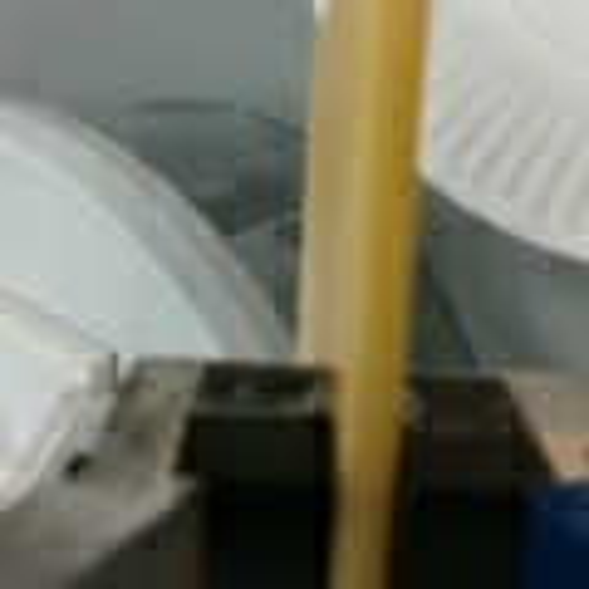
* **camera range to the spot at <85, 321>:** 20.5 centimetres
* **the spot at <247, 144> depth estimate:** 26.1 centimetres
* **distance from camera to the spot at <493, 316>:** 22.9 centimetres
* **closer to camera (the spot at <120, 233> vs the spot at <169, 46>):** The spot at <120, 233>
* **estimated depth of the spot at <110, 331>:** 20.0 centimetres
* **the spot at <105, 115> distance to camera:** 29.9 centimetres
